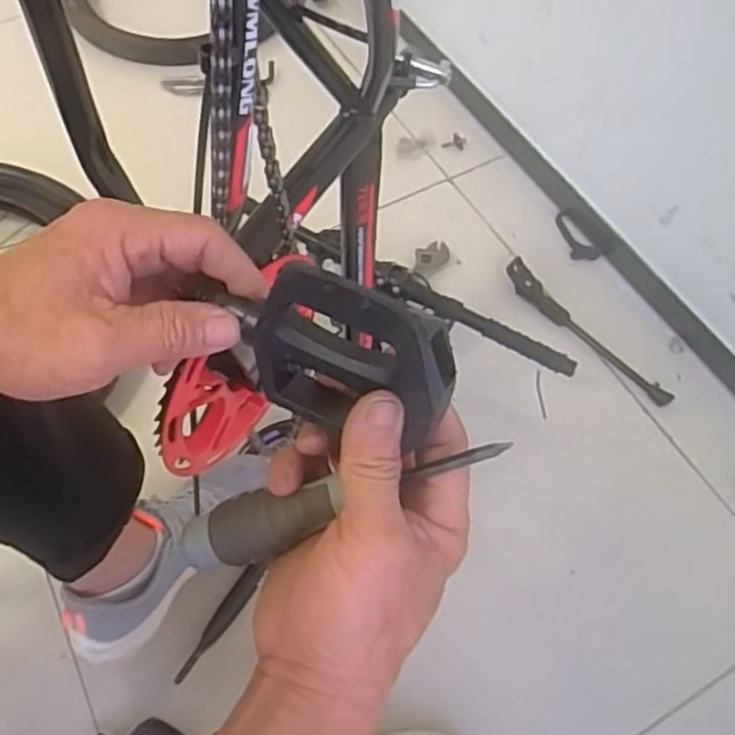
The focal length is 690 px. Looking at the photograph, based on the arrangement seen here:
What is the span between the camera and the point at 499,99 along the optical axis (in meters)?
1.120

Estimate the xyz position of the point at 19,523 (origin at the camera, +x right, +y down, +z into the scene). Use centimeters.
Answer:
(-29.9, 13.4, 58.9)

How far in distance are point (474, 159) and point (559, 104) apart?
18.1 centimetres

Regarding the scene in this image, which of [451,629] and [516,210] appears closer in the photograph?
[451,629]

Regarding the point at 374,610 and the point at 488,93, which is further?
the point at 488,93

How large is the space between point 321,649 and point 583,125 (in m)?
0.928

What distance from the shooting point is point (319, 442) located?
325mm

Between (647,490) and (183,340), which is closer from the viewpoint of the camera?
(183,340)

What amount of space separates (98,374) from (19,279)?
0.154 feet

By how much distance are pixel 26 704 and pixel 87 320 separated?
702mm

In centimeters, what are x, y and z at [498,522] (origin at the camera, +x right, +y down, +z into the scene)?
(16.5, 19.6, 89.3)

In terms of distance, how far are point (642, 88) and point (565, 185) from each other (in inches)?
8.85

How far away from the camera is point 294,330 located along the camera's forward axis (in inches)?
11.56

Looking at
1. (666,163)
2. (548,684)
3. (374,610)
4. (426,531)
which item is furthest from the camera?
(666,163)

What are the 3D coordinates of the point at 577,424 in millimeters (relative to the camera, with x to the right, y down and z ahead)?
(284, 76, 957)

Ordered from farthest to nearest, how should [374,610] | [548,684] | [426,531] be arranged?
1. [548,684]
2. [426,531]
3. [374,610]

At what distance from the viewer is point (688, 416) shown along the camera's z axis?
0.945 metres

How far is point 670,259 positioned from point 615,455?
10.88 inches

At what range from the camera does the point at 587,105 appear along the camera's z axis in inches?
38.70

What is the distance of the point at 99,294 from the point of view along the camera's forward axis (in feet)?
0.899

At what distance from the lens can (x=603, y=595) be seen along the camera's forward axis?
0.836 metres

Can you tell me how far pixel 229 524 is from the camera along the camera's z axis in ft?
1.084

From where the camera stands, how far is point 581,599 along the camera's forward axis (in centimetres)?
83.4
